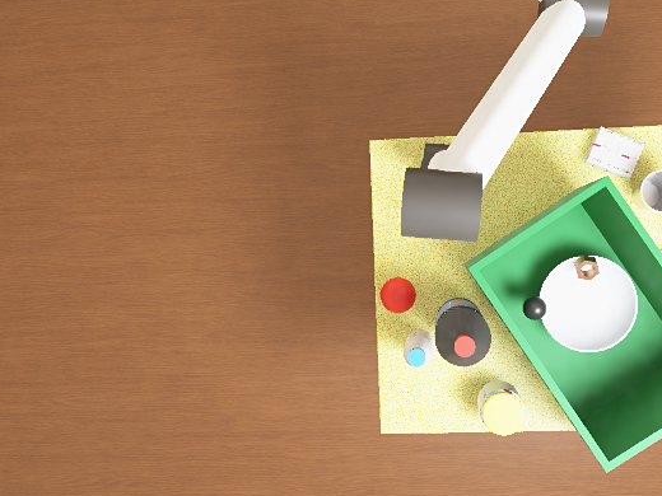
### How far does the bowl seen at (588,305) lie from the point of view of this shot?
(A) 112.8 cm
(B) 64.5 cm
(A)

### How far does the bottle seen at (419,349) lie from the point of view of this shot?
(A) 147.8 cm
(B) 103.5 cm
(B)

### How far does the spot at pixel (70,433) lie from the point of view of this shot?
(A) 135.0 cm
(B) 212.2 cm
(B)

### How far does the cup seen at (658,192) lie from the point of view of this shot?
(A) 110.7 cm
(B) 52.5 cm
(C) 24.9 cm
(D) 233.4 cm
(A)

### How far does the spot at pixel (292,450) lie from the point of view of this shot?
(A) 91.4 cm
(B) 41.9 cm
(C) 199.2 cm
(C)

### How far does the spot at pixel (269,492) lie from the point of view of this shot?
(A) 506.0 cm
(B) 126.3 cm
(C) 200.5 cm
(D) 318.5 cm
(C)

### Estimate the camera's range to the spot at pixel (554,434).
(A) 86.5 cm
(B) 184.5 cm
(B)

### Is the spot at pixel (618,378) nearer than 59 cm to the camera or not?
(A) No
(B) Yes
(A)

